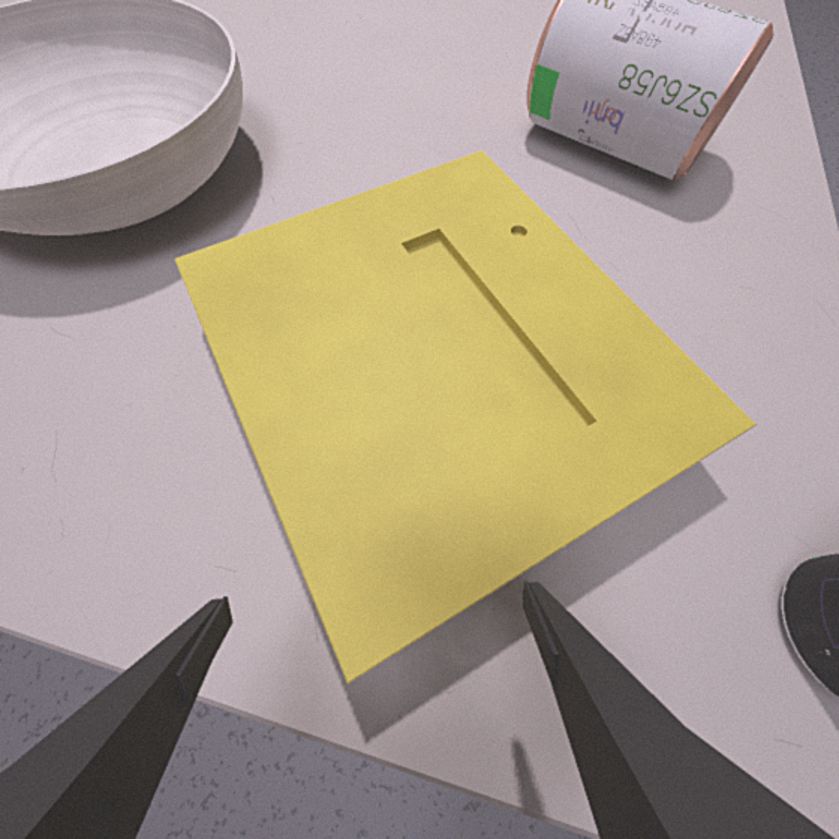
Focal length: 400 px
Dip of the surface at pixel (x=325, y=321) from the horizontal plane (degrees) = 0
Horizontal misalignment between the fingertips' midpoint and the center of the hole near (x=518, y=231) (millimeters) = 171
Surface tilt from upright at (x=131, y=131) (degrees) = 90
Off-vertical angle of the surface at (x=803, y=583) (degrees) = 0
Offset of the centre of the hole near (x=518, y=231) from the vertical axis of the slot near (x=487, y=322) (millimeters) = 57
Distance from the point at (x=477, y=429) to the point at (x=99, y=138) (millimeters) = 333
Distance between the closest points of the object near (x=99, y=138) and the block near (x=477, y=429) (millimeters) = 48
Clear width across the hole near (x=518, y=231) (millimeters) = 8
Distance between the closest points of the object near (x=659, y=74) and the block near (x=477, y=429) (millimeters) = 73
